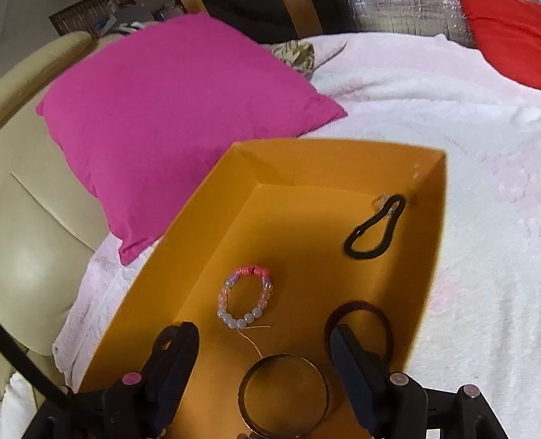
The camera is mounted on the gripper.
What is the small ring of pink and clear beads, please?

A beaded bracelet

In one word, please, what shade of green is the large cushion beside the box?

Pink

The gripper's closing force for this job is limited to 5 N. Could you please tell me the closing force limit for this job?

The closing force is limited to 5 N.

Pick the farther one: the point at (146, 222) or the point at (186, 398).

The point at (146, 222)

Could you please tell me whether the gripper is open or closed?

It is open.

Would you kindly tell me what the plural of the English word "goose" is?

Geese

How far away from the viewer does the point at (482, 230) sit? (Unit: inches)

6.7 in

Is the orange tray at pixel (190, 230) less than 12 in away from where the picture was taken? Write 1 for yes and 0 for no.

1

